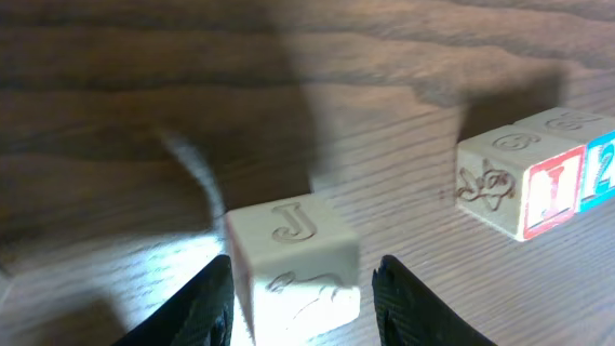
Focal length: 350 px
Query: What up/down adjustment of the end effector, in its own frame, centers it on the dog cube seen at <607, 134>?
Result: It's 2.3 cm up.
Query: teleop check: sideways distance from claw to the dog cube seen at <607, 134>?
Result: Something like 11.0 cm to the right.
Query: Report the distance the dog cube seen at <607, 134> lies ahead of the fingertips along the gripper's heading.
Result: Roughly 4.4 cm ahead of the tips.
